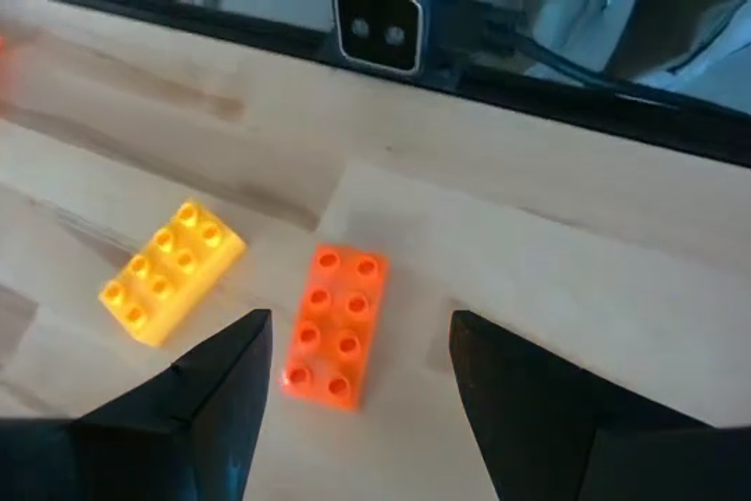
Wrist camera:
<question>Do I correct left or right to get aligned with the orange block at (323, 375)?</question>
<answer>Left</answer>
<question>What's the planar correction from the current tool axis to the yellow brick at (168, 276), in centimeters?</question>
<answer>8.2cm to the left, 2.3cm down</answer>
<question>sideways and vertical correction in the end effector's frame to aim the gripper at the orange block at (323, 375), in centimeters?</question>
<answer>1.2cm to the left, 4.8cm down</answer>
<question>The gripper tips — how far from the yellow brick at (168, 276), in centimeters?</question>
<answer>12.5cm</answer>
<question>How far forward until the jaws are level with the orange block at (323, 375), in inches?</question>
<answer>2.0in</answer>
